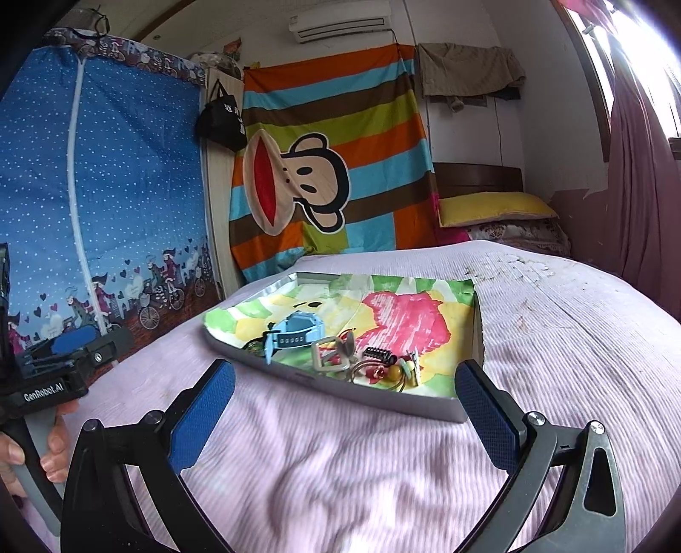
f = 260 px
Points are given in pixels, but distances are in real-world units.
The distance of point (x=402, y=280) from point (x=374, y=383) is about 21.7 cm.
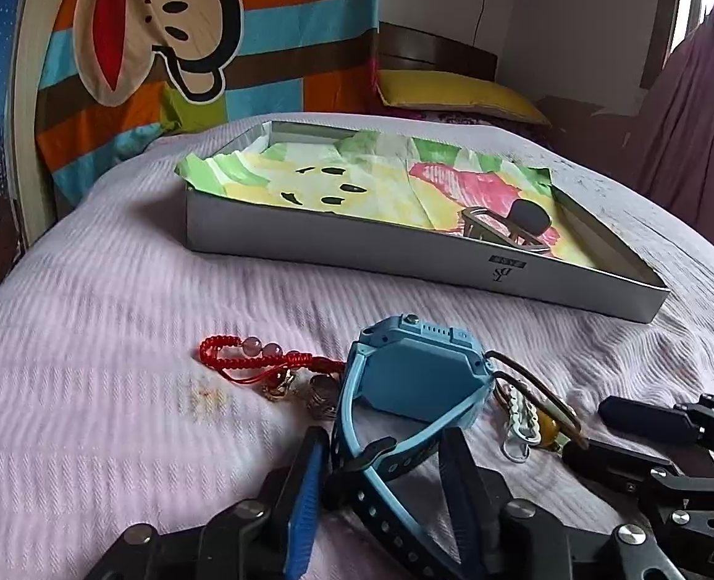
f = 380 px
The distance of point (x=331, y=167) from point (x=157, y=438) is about 31.3 cm.
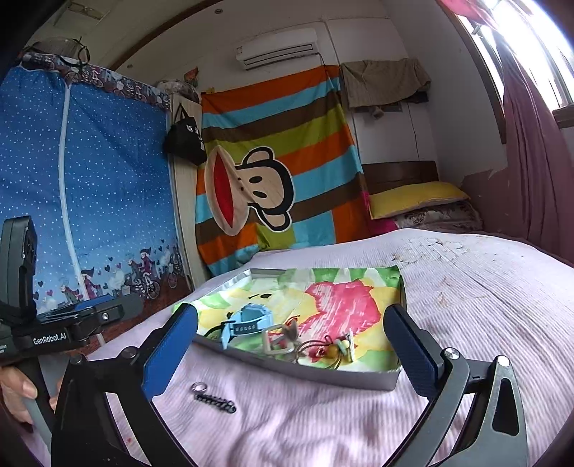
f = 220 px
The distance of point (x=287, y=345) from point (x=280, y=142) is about 167.5 cm.
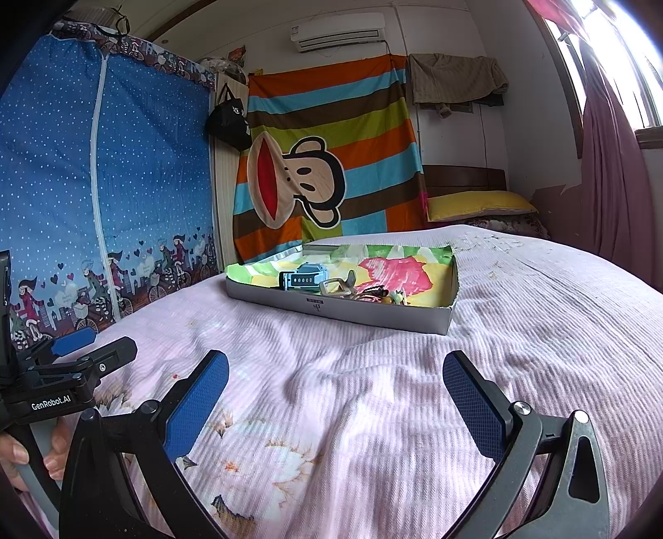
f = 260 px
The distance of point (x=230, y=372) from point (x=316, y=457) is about 11.4 cm.
